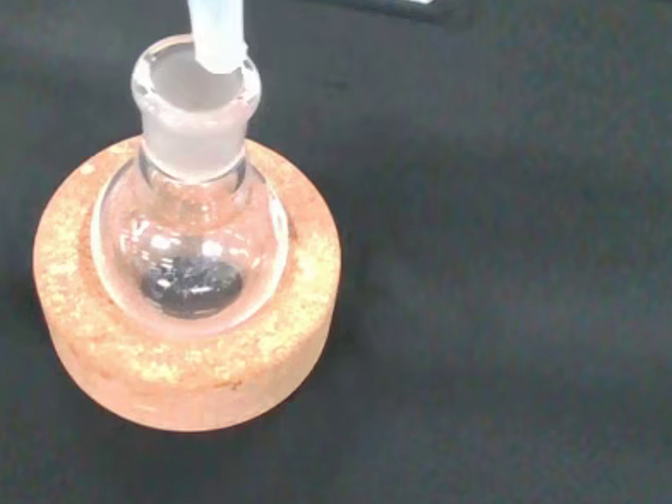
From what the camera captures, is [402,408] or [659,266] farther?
[659,266]

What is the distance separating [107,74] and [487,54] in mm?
123

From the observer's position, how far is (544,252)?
0.31 meters

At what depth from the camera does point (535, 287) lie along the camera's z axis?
0.994 ft

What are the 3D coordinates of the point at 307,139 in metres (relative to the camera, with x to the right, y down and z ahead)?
(-0.009, -0.034, 0.321)

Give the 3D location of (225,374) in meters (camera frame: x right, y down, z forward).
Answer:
(-0.026, 0.029, 0.244)

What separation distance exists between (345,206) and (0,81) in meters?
0.11

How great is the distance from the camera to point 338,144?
321mm

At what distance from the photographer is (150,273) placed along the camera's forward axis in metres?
0.25

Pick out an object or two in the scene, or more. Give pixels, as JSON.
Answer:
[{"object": "cork ring", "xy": [187, 347]}, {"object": "small clear round-bottom flask", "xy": [191, 235]}]

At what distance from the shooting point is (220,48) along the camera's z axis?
21.1 cm

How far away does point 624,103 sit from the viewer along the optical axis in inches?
13.55

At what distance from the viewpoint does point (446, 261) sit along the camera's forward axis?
0.30m

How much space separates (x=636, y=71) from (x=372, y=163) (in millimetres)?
99

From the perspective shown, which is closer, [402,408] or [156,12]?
[402,408]

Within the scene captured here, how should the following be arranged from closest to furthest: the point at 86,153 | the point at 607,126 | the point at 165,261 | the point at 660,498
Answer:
the point at 165,261, the point at 660,498, the point at 86,153, the point at 607,126

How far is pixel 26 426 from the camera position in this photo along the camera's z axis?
0.859 ft

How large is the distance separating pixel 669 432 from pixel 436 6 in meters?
0.16
